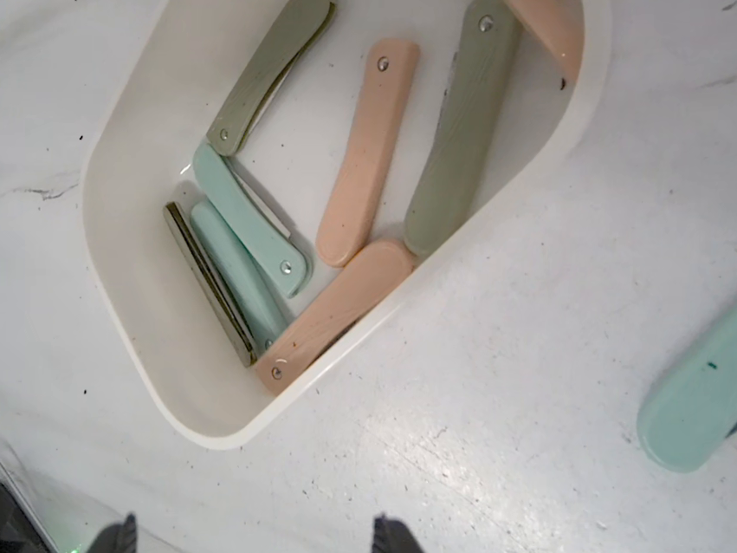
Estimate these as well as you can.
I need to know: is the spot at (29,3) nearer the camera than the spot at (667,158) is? No
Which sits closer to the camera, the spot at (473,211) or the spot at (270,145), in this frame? spot at (473,211)
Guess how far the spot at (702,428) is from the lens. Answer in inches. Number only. 8.7
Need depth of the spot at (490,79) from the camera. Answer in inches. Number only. 9.1
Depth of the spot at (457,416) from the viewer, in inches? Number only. 10.6
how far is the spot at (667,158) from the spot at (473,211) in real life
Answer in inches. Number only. 2.6
